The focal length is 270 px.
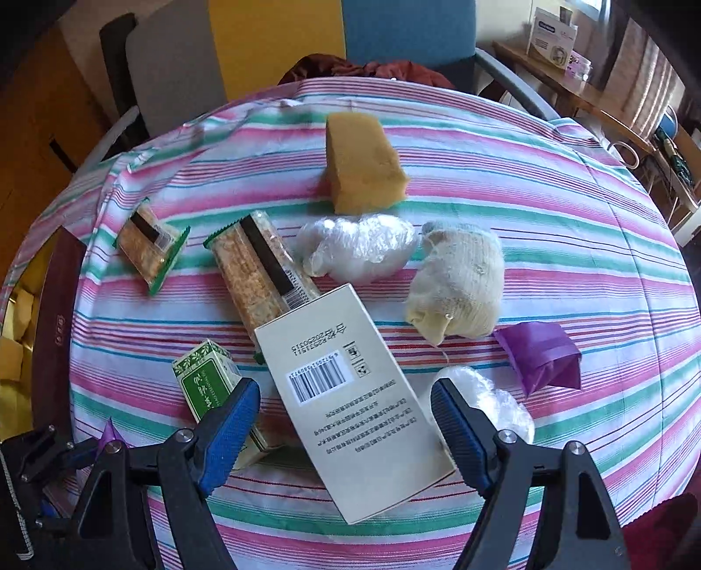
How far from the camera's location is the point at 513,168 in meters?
0.22

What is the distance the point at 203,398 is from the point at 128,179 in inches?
14.07

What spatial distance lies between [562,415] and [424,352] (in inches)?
4.67

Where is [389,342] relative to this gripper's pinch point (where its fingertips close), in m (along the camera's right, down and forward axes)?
(0.027, -0.014, 0.036)

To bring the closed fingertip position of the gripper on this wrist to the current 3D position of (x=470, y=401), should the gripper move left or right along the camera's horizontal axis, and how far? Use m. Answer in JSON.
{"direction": "right", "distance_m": 0.060}

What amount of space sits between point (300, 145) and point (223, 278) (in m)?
0.16

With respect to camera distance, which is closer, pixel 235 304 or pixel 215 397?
pixel 215 397

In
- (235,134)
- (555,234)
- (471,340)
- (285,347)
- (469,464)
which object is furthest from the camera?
(235,134)

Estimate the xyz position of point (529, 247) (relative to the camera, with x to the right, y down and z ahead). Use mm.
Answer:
(155, -50, 184)

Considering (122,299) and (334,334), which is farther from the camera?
(122,299)

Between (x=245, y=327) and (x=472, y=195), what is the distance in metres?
0.22

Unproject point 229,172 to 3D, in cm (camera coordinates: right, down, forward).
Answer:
(-12.0, -13.9, 23.7)

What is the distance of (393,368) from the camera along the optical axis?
10.9 cm

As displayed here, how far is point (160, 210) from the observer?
222mm

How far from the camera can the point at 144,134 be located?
0.66m

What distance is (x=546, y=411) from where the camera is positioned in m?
0.14

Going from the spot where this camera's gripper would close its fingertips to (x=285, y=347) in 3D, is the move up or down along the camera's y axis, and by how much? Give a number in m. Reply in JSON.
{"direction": "up", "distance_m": 0.019}

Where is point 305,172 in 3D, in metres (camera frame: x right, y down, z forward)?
(-0.036, -0.125, 0.228)

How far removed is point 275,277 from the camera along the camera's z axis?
0.541ft

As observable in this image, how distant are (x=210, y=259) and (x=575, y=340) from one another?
29.9 cm

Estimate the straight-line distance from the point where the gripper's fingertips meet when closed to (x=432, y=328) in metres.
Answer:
0.05

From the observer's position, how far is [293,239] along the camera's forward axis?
19.9 centimetres

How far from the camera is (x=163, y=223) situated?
18.1cm

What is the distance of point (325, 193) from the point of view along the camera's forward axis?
8.46 inches

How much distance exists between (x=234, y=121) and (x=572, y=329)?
0.41 meters

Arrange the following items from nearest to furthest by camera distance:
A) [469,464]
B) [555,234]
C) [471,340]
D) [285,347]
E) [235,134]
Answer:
[469,464] → [285,347] → [471,340] → [555,234] → [235,134]

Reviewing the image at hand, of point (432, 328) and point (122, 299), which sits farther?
point (122, 299)
